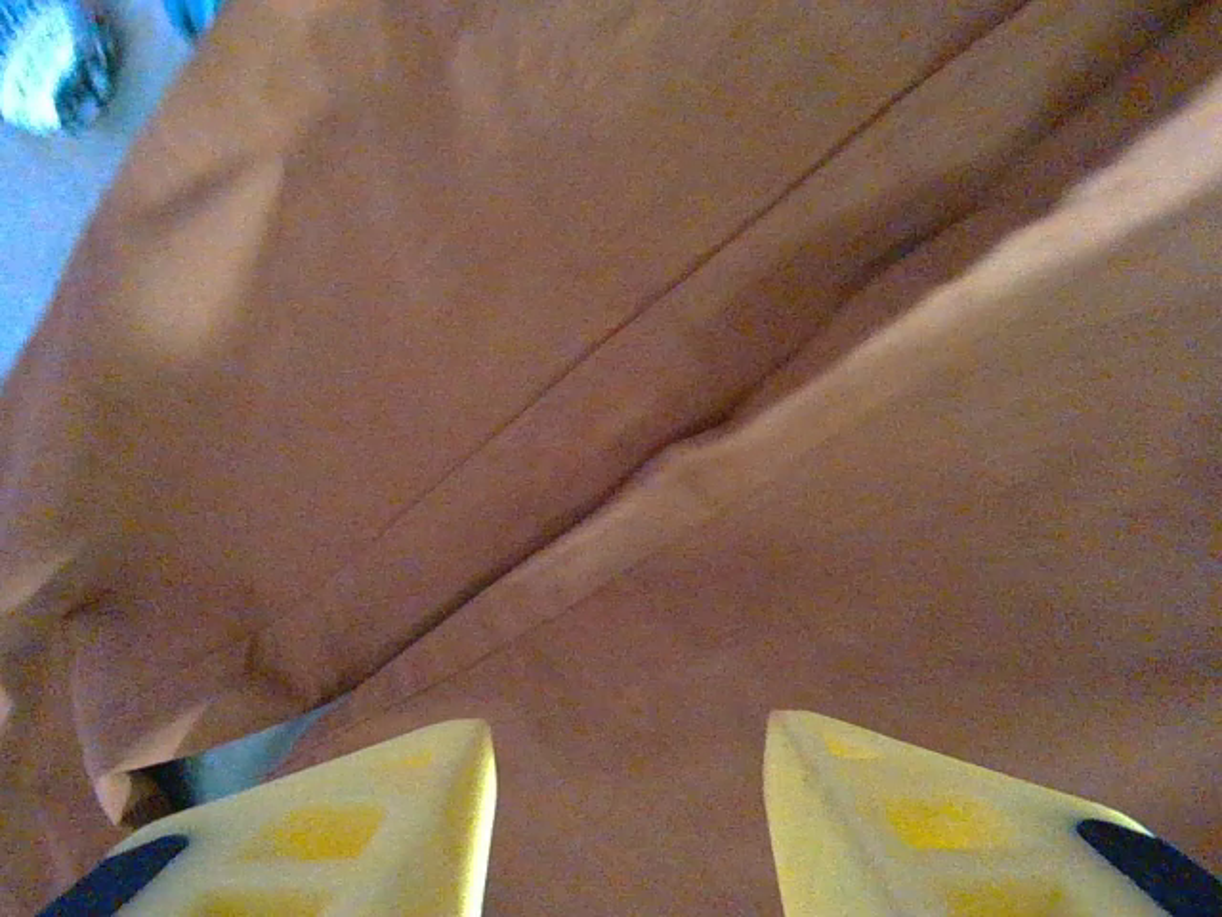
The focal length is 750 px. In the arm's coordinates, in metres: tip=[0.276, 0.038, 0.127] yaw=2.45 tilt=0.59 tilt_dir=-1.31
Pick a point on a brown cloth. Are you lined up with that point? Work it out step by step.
Brown cloth: at (575, 373)
Where the gripper would land: (838, 557)
Gap right in the picture ≈ -0.076 m
Gap up in the picture ≈ 0.048 m
Picture right, in the arm's axes = (cos(yaw), sin(yaw)) = (cos(2.45), sin(2.45)) = (-0.770, 0.638)
Picture up, in the arm's axes = (-sin(yaw), cos(yaw)) = (-0.638, -0.770)
Move = gap right × picture right + gap up × picture up = -0.076 × (-0.770, 0.638) + 0.048 × (-0.638, -0.770) = (0.028, -0.085) m
Goal = tip + move = (0.276, 0.038) + (0.028, -0.085) = (0.304, -0.047) m
Length of the move = √(0.028² + (-0.085)²) = 0.089 m
Lined up (within 0.02 m)? 0.089 ≥ 0.02, so no
